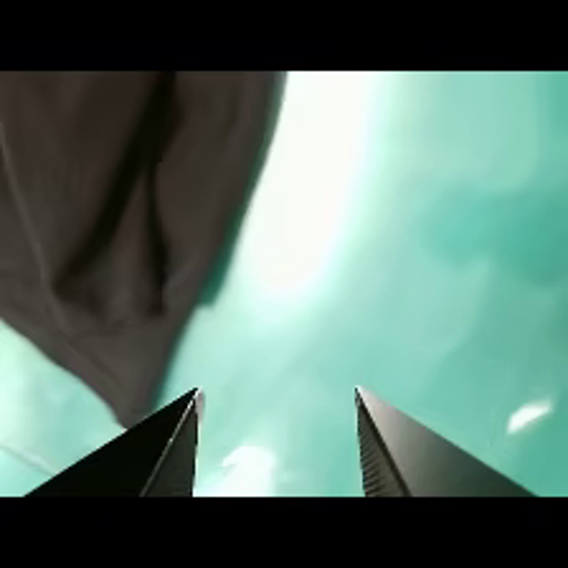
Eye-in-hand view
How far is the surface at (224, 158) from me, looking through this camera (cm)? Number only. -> 25
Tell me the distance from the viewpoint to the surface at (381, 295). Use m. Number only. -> 0.24
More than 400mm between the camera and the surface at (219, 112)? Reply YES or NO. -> NO
